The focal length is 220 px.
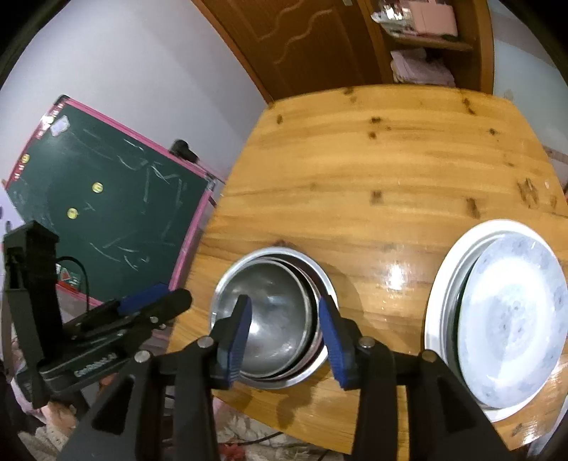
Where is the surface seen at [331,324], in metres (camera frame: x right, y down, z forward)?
(0.022, 0.038, 0.095)

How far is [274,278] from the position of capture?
200 millimetres

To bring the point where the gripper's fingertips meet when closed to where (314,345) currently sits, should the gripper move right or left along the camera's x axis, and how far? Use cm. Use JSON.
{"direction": "right", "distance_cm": 2.4}

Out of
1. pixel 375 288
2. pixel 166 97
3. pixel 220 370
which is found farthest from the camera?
pixel 166 97

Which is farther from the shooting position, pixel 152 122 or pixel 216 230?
pixel 152 122

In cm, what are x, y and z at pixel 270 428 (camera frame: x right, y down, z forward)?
(-1.8, 23.1, 20.0)

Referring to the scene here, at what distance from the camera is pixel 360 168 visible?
11.71 inches

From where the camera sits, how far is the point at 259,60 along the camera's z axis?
1055 millimetres

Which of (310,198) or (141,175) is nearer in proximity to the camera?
(310,198)

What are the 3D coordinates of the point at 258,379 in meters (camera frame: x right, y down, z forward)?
(-0.025, 0.129, 0.177)

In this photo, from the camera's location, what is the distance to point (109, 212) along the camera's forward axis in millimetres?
454

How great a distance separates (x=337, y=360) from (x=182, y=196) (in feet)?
2.160

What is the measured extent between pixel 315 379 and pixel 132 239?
1.879ft

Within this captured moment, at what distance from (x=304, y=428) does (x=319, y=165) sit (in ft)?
1.227

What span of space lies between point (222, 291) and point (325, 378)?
15.0 centimetres

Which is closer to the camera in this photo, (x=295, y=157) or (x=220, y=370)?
(x=220, y=370)

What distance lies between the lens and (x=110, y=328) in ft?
0.333

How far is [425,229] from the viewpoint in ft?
0.725

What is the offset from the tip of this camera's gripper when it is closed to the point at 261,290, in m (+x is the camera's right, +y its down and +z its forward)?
(-0.023, 0.008, 0.076)

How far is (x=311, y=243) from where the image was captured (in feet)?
0.926

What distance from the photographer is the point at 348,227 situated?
0.268 meters

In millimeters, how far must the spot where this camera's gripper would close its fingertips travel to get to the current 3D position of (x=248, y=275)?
94

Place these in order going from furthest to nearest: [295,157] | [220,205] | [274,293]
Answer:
[220,205] → [295,157] → [274,293]

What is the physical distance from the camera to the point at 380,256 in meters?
0.235

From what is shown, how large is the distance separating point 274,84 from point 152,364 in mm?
1657

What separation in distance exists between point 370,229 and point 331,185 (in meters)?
0.094

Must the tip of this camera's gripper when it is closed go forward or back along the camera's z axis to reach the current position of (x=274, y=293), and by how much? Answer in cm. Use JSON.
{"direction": "forward", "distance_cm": 6.8}
